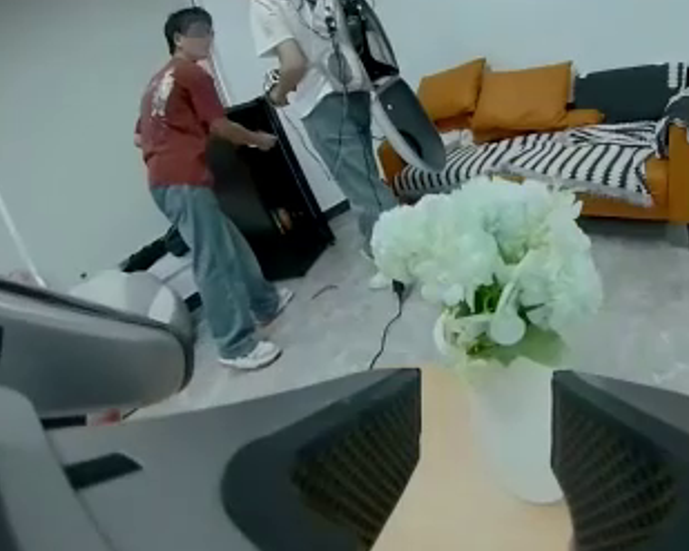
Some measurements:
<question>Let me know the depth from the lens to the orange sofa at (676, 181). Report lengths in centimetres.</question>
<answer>69 centimetres</answer>
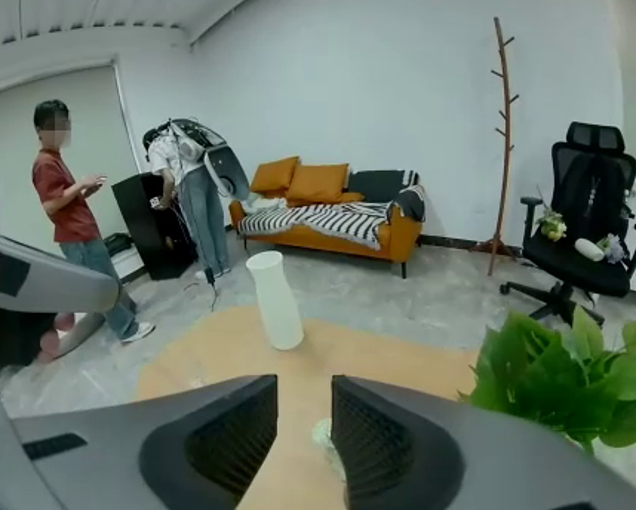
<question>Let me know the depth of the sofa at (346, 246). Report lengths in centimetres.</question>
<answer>159 centimetres</answer>
